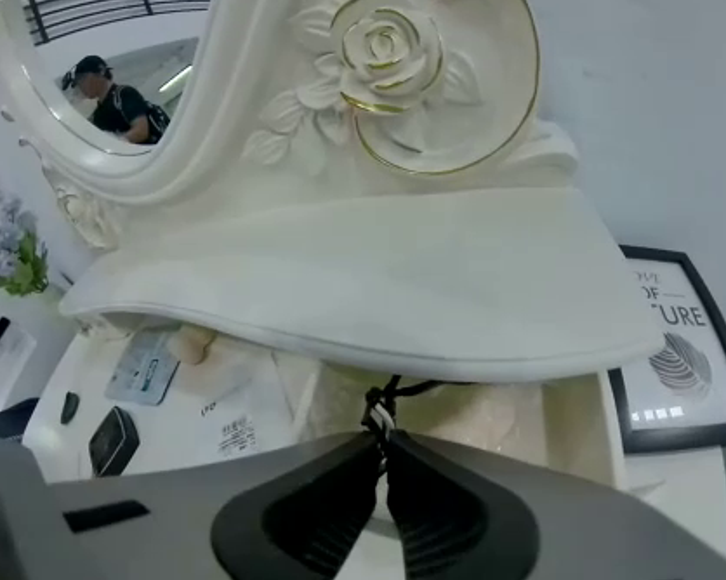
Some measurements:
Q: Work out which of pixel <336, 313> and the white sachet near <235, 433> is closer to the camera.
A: pixel <336, 313>
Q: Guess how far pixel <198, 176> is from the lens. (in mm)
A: 215 mm
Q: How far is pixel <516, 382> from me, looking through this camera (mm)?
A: 89 mm
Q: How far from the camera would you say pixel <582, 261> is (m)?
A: 0.107 m
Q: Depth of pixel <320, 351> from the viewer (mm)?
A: 121 mm
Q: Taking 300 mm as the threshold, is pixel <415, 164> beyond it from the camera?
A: nope
